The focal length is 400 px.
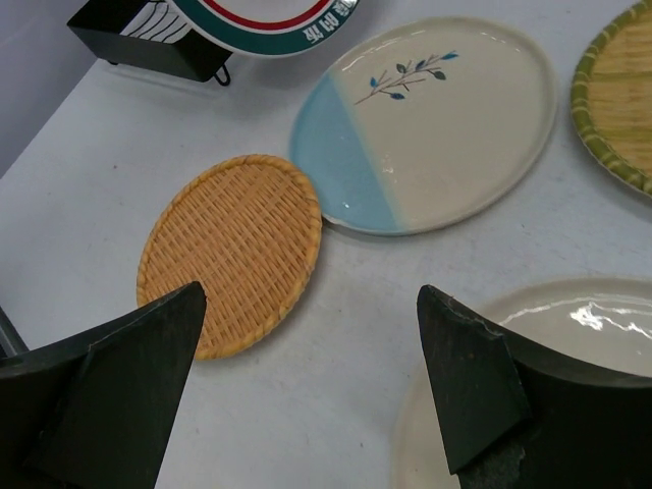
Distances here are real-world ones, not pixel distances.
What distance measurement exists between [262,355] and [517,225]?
0.196 meters

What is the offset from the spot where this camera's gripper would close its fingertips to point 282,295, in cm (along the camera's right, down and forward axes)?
(-2.5, 1.6, 13.7)

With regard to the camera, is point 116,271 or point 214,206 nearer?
point 214,206

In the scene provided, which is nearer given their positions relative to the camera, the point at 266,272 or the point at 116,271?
the point at 266,272

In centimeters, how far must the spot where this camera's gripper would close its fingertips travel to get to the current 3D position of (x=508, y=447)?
8.7

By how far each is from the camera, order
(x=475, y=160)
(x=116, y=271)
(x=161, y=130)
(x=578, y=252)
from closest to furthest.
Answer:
(x=578, y=252) → (x=475, y=160) → (x=116, y=271) → (x=161, y=130)

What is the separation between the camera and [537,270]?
0.778ft

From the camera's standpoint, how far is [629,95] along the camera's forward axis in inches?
9.65

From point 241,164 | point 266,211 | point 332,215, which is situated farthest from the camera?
point 241,164

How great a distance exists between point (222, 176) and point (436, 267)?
8.25 inches

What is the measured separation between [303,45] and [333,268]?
0.664ft

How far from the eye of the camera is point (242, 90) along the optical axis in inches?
17.30

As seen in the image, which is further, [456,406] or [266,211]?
[266,211]

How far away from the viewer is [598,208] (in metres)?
0.238

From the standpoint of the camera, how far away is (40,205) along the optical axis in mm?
522

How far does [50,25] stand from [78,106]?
0.147 meters

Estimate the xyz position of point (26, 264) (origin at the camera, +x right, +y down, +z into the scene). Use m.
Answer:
(-0.361, 0.017, 0.476)

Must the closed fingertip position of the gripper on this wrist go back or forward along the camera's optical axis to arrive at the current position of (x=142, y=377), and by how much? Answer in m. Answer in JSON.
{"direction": "back", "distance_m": 0.049}

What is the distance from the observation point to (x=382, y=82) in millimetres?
345

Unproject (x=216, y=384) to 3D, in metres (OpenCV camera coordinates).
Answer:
(-0.082, 0.100, 0.296)

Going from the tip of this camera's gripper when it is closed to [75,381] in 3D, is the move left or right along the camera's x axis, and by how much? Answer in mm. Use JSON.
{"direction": "left", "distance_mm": 41}

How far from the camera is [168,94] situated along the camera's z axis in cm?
50.2

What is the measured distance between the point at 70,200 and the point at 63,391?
0.513 m

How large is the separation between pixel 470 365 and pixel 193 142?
1.357 ft

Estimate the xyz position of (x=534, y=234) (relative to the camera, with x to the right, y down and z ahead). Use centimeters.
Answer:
(12.9, -1.0, 24.7)

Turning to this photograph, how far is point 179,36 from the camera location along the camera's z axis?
0.531 metres

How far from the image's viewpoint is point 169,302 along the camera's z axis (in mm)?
119
